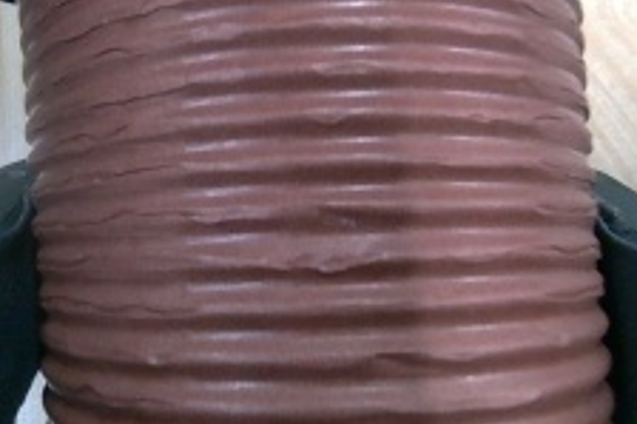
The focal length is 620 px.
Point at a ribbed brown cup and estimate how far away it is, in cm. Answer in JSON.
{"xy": [308, 103], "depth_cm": 5.7}
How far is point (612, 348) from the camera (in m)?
0.07
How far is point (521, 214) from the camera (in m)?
0.06
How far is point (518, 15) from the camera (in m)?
0.06
